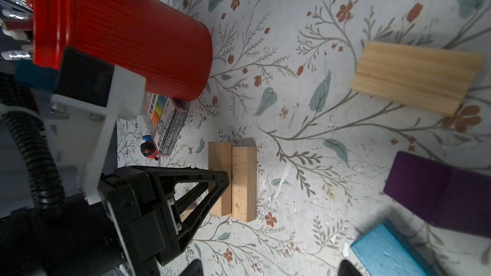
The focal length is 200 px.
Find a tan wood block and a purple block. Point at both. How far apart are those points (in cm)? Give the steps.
Tan wood block: at (416, 76), depth: about 11.5 cm
Purple block: at (465, 201), depth: about 9.5 cm
Offset across the image: about 6.5 cm
Depth offset = 11.5 - 9.5 = 2.0 cm
Total distance = sqrt(offset across the image^2 + depth offset^2) = sqrt(6.5^2 + 2.0^2) = 6.8 cm
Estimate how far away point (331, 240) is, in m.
0.163
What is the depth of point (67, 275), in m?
0.117
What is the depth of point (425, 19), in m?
0.122
